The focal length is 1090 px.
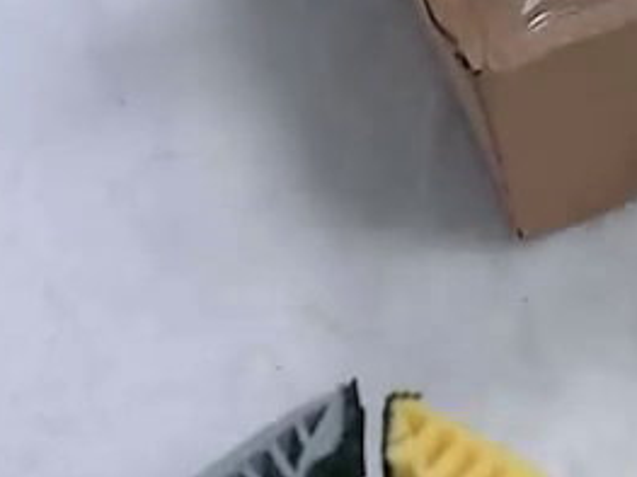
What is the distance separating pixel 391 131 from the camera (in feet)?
0.712

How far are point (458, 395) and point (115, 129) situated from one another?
9.8 centimetres

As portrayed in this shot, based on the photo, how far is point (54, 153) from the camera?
0.779 feet

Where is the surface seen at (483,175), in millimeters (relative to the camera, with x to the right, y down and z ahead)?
(31, -12, 206)

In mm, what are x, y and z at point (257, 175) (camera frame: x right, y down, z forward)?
(-12, -13, 220)

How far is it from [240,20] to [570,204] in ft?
0.304

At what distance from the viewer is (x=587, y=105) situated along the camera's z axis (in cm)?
16.4

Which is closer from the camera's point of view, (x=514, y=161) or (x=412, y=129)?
(x=514, y=161)

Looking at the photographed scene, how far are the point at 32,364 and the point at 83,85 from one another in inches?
2.61

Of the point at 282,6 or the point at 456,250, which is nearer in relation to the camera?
the point at 456,250

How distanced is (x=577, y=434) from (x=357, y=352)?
0.042m

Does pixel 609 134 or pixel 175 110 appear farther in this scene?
pixel 175 110

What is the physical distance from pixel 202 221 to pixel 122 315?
24mm

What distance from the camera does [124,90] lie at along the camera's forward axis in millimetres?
242

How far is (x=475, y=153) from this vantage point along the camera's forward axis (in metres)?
0.209

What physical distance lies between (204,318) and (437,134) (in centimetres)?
5.7

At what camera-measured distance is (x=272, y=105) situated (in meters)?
0.229

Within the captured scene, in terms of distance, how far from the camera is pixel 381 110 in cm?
22.0

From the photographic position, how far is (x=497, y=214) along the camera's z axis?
0.201 metres

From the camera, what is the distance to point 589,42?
0.151 meters

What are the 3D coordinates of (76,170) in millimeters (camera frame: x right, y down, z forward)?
(-50, -14, 233)
